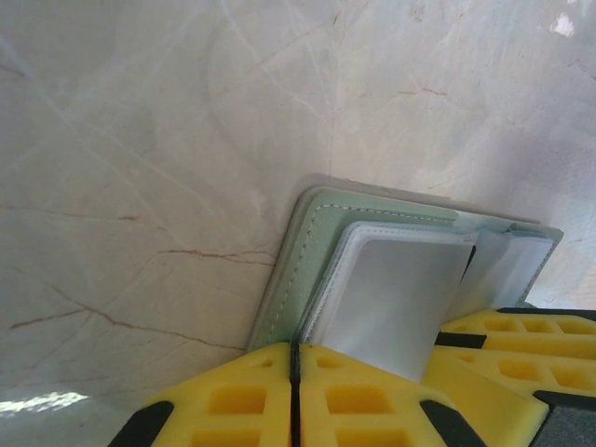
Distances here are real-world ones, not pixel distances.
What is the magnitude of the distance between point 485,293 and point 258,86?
12.3 cm

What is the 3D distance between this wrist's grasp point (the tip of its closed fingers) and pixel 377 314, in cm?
2.6

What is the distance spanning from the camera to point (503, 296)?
15.3 cm

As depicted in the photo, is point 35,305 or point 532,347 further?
point 532,347

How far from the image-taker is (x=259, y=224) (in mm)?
73

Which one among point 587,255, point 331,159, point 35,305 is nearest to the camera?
point 35,305

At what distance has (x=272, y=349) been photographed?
8.3 cm

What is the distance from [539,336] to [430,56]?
99 mm

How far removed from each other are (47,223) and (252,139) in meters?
0.033

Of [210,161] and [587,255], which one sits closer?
[210,161]

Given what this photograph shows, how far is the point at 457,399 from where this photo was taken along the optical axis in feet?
0.353

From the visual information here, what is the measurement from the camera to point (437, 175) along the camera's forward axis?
10.0 centimetres

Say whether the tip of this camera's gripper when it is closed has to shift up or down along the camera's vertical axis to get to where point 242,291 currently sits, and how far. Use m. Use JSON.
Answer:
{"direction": "up", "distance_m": 0.021}

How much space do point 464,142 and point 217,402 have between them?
3.51 inches

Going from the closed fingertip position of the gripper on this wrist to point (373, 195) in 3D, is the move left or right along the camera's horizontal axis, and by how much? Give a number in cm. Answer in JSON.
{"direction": "right", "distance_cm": 1.9}

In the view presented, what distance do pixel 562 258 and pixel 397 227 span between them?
18.6 cm

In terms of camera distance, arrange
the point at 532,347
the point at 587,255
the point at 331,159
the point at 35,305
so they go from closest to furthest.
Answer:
the point at 35,305, the point at 331,159, the point at 532,347, the point at 587,255

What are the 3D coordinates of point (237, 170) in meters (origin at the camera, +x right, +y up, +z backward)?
(-0.010, 0.009, -0.064)

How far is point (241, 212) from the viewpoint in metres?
0.069

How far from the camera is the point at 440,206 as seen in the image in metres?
0.108

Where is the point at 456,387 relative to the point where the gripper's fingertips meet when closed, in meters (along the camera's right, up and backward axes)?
(0.048, -0.014, -0.016)

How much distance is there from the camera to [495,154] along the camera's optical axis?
0.114m

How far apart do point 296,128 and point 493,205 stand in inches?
3.70

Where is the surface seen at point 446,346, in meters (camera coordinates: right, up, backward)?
(0.052, -0.041, -0.123)

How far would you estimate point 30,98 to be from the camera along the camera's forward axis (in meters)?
0.044

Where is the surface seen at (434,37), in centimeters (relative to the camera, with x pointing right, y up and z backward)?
(3.0, 3.9, -7.6)

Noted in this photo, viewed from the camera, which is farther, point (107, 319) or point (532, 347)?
point (532, 347)
